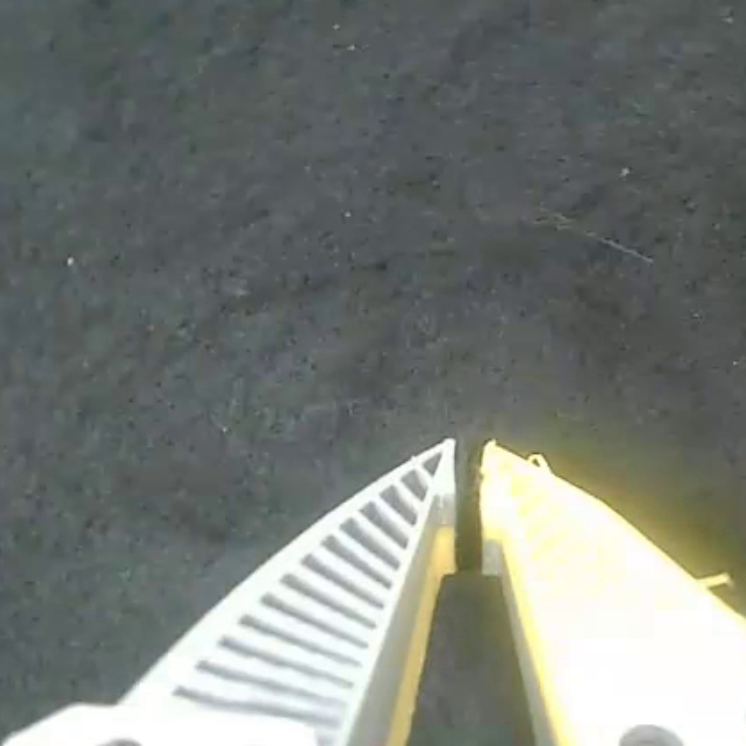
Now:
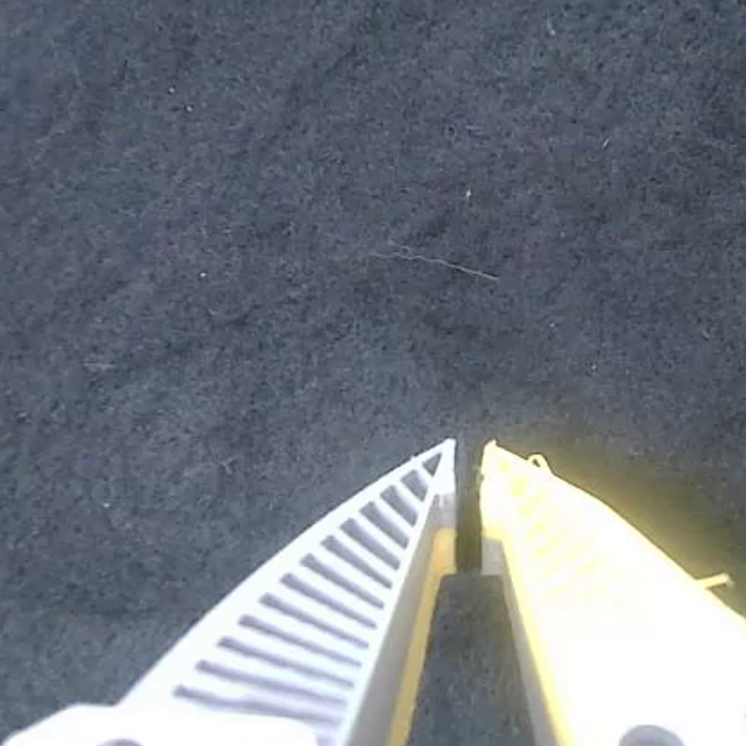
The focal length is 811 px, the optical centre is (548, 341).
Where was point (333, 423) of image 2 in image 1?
[461, 381]
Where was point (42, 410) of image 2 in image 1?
[170, 326]
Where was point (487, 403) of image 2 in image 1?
[620, 384]
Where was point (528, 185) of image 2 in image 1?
[688, 171]
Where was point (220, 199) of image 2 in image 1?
[373, 142]
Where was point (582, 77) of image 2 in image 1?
out of view
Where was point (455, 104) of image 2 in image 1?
[622, 80]
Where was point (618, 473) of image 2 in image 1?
[743, 473]
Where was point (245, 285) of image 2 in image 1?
[389, 231]
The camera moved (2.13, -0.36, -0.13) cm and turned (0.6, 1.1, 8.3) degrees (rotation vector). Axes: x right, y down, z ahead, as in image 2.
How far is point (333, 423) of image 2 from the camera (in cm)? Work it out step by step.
Same point in image 1: (461, 381)
Lens distortion: small
With the camera's turn undone = (461, 381) rotated by (-0.6, -1.1, -8.3) degrees = (453, 403)
Parallax in x = 453 − 333 = 120 px
Pixels from centre = 453 − 548 = -95 px
Depth = (focal length × move right − pixels from centre × move ahead) ÷ parallax = (811 × 2.13 − (-95) × (-0.13)) ÷ 120 = (1727.43 − 12.35) ÷ 120 = 1715.08 ÷ 120 = 14.3 cm
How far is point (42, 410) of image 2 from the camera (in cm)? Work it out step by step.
Same point in image 1: (170, 326)
Lens distortion: small
With the camera's turn undone = (170, 326) rotated by (-0.6, -1.1, -8.3) degrees = (153, 391)
Parallax in x = 153 − 42 = 111 px
Pixels from centre = 153 − 548 = -395 px
Depth = (focal length × move right − pixels from centre × move ahead) ÷ parallax = (811 × 2.13 − (-395) × (-0.13)) ÷ 111 = (1727.43 − 51.35) ÷ 111 = 1676.08 ÷ 111 = 15.1 cm
